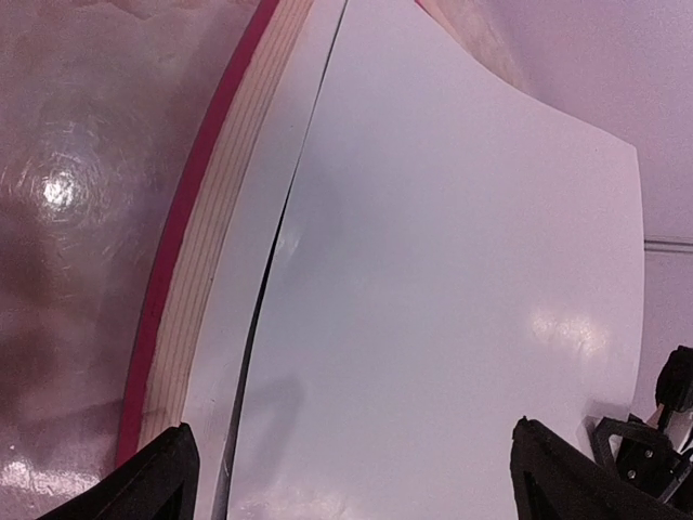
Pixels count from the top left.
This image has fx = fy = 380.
[INFO] camera distance difference pixel 395,423 vs pixel 133,208: 10 cm.
[INFO] pixel 144,293 distance to camera: 12 cm.
[INFO] the glossy marbled desk at 76,217 distance to camera: 10 cm.
